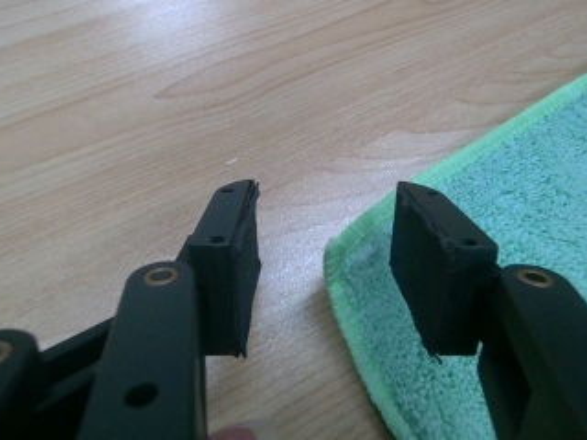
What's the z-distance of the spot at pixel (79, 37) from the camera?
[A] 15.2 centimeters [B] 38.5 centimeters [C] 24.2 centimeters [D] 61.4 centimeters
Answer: A
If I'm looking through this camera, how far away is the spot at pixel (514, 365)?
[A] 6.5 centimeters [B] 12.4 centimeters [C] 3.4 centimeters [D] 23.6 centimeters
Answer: A
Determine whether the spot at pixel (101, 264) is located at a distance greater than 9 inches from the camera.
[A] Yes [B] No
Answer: B
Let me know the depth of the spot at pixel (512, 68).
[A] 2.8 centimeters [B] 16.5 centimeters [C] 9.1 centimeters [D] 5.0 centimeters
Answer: B
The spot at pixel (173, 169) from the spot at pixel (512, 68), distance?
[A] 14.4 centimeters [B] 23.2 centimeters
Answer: A
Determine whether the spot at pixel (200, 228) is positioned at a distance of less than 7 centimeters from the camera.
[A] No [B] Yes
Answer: A
